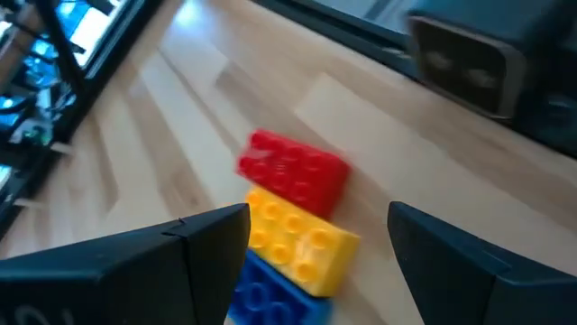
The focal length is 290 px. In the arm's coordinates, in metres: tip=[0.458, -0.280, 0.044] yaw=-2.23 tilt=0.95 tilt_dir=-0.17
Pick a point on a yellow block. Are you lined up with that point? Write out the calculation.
Yellow block: pixel (303, 245)
Where the gripper would land if lowered straight down: (351, 231)
Gap right in the picture ≈ -0.020 m
Gap up in the picture ≈ -0.005 m
Picture right, in the arm's axes = (cos(yaw), sin(yaw)) = (cos(-2.23), sin(-2.23)) = (-0.612, -0.790)
Picture up, in the arm's axes = (-sin(yaw), cos(yaw)) = (0.790, -0.612)
Move = gap right × picture right + gap up × picture up = -0.020 × (-0.612, -0.790) + (-0.005) × (0.790, -0.612) = (0.008, 0.019) m
Target = tip + move = (0.458, -0.280) + (0.008, 0.019) = (0.466, -0.261) m
Distance to move = √(0.008² + 0.019²) = 0.021 m
Lined up (within 0.02 m)? 0.021 ≥ 0.02, so no
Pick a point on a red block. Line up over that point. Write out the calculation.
Red block: pixel (297, 171)
Where the gripper would land if lowered straight down: (351, 231)
Gap right in the picture ≈ -0.021 m
Gap up in the picture ≈ 0.032 m
Picture right, in the arm's axes = (cos(yaw), sin(yaw)) = (cos(-2.23), sin(-2.23)) = (-0.612, -0.790)
Picture up, in the arm's axes = (-sin(yaw), cos(yaw)) = (0.790, -0.612)
Move = gap right × picture right + gap up × picture up = -0.021 × (-0.612, -0.790) + 0.032 × (0.790, -0.612) = (0.038, -0.003) m
Target = tip + move = (0.458, -0.280) + (0.038, -0.003) = (0.496, -0.283) m
Distance to move = √(0.038² + (-0.003)²) = 0.038 m
Lined up before the move (within 0.02 m)? 0.038 ≥ 0.02, so no
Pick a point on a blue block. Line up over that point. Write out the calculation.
Blue block: pixel (271, 302)
Where the gripper would land if lowered straight down: (351, 231)
Gap right in the picture ≈ -0.039 m
Gap up in the picture ≈ -0.029 m
Picture right, in the arm's axes = (cos(yaw), sin(yaw)) = (cos(-2.23), sin(-2.23)) = (-0.612, -0.790)
Picture up, in the arm's axes = (-sin(yaw), cos(yaw)) = (0.790, -0.612)
Move = gap right × picture right + gap up × picture up = -0.039 × (-0.612, -0.790) + (-0.029) × (0.790, -0.612) = (0.001, 0.049) m
Target = tip + move = (0.458, -0.280) + (0.001, 0.049) = (0.459, -0.231) m
Distance to move = √(0.001² + 0.049²) = 0.049 m
Lined up before the move (within 0.02 m)? 0.049 ≥ 0.02, so no
